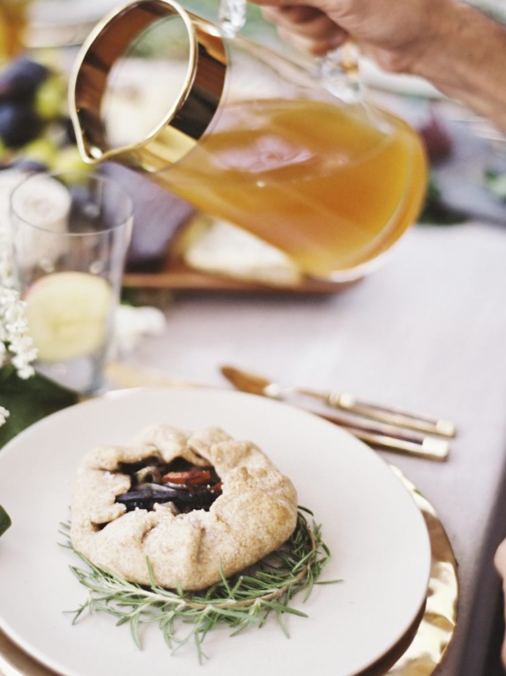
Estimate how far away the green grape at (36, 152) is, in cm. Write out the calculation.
Edges: (20, 151), (53, 162)
True size ≈ 4.7 cm
Apparent size = √((53 - 20)² + (162 - 151)²) = 35 px
Focal length ≈ 850 px
Distance from the camera = focal length · true size / apparent size = 850 · 4.7 / 35 = 114.1 cm
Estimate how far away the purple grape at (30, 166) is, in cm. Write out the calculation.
Edges: (13, 162), (48, 170)
True size ≈ 4.4 cm
Apparent size = √((48 - 13)² + (170 - 162)²) = 36 px
Distance from the camera = focal length · true size / apparent size = 850 · 4.4 / 36 = 103.9 cm
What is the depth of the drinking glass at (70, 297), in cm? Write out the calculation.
Edges: (80, 173), (79, 395)
True size ≈ 22.2 cm
Apparent size = √((80 - 79)² + (395 - 173)²) = 222 px
Distance from the camera = focal length · true size / apparent size = 850 · 22.2 / 222 = 85.0 cm
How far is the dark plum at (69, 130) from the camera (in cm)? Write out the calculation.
Edges: (63, 116), (73, 144)
True size ≈ 4.1 cm
Apparent size = √((73 - 63)² + (144 - 116)²) = 30 px
Distance from the camera = focal length · true size / apparent size = 850 · 4.1 / 30 = 116.2 cm
